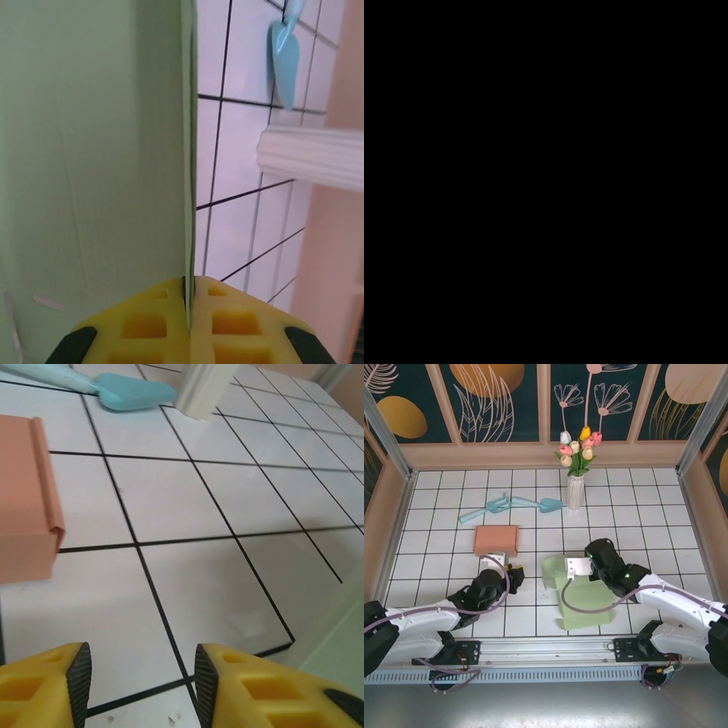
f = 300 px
[INFO] gripper approach distance the green box seen at (352, 644): 0.038m
[INFO] sideways offset of the green box seen at (352, 644) from fingertips: 0.101m right
